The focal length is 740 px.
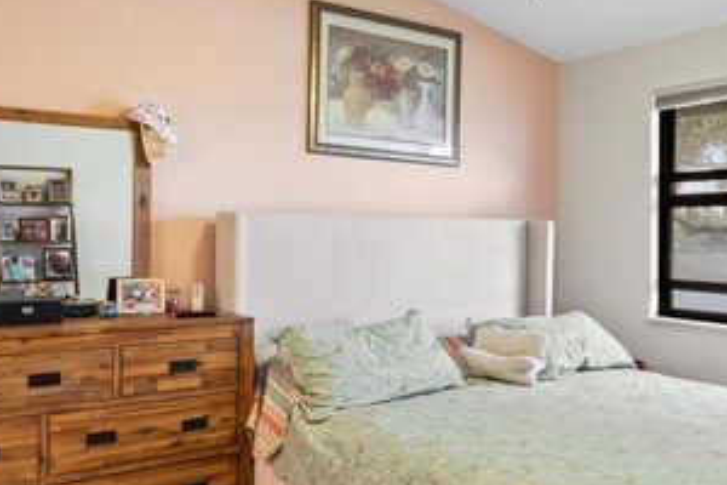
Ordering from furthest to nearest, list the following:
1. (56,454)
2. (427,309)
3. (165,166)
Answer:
1. (427,309)
2. (165,166)
3. (56,454)

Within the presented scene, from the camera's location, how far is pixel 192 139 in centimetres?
347

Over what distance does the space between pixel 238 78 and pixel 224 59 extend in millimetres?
117

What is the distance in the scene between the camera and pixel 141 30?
10.9 ft

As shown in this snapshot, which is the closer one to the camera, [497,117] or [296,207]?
[296,207]

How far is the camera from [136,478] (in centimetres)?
294

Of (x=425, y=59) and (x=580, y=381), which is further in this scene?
(x=425, y=59)

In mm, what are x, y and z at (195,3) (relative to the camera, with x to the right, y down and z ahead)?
(-811, -1151, 3455)

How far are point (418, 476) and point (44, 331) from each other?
4.75 ft

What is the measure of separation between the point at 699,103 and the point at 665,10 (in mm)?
578

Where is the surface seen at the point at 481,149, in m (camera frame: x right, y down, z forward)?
(0.72, -0.58, 4.52)

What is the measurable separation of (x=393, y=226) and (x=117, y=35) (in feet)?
5.46

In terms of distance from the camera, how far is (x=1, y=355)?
2.64 meters

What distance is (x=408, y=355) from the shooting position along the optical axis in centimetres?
328

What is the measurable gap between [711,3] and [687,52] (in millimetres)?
416

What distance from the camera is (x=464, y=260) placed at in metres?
4.22

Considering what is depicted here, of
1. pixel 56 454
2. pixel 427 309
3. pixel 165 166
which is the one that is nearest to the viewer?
pixel 56 454

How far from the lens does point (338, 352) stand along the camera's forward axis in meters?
3.08

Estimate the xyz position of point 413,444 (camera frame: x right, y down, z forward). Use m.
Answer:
(0.16, 0.67, 2.52)

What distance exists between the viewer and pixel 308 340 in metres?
3.09

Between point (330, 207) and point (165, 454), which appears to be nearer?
point (165, 454)

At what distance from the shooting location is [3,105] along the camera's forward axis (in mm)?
3006

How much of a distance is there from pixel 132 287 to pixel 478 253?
1.99 m
